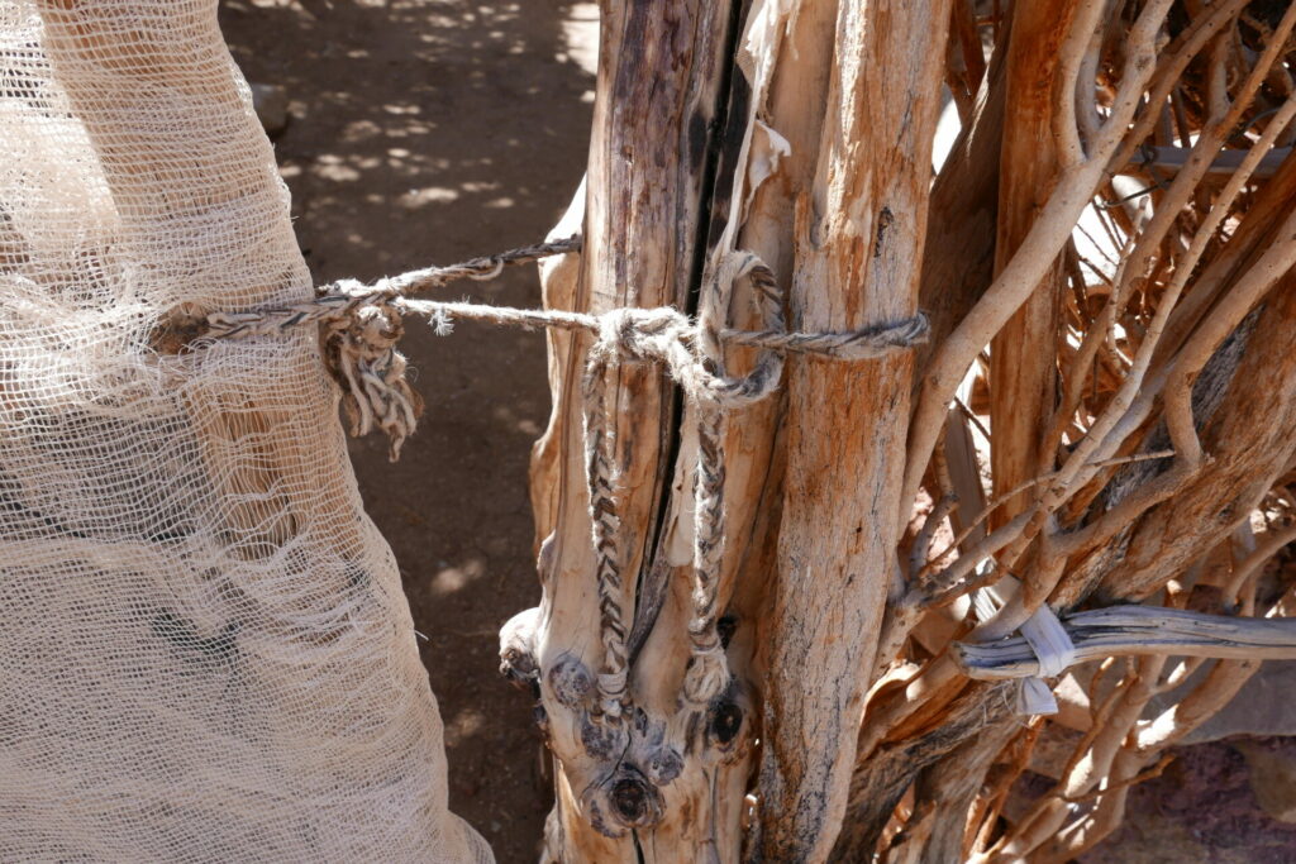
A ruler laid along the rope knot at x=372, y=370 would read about 4 inches.
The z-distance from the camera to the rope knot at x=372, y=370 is 42 inches.
